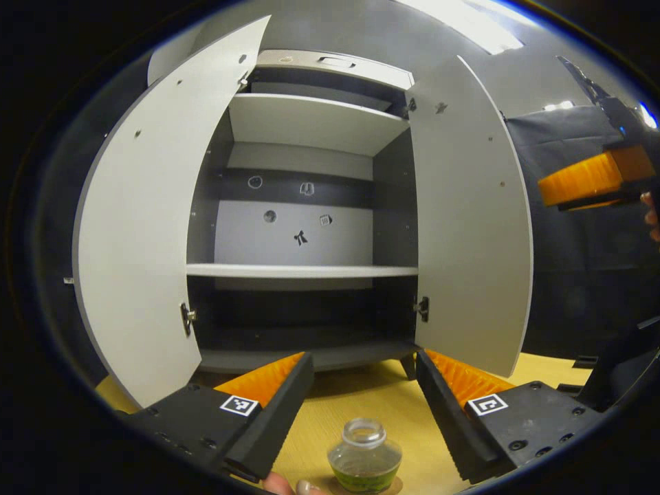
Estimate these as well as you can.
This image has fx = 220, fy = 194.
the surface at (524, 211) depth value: 21.1 centimeters
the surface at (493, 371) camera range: 23.1 centimeters
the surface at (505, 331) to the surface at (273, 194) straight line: 68.1 centimeters
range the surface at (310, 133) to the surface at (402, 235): 44.6 centimeters
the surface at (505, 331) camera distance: 23.0 centimeters
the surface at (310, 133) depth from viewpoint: 59.5 centimeters
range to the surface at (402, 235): 54.2 centimeters
